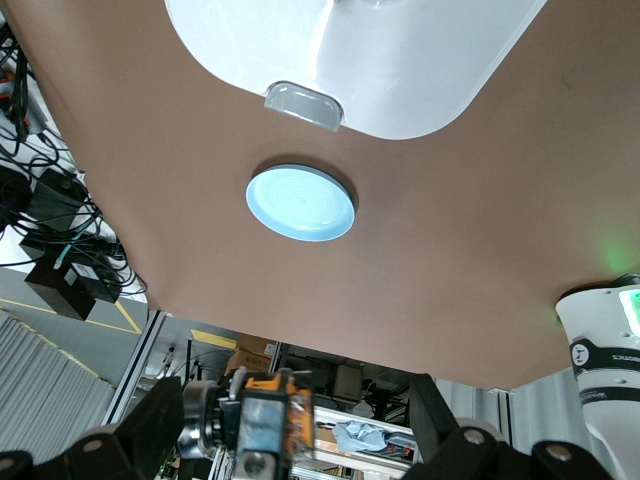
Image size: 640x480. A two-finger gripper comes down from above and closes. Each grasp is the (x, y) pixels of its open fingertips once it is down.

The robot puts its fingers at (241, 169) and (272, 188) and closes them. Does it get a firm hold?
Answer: Yes

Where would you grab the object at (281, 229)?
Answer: [[314, 197], [357, 187]]

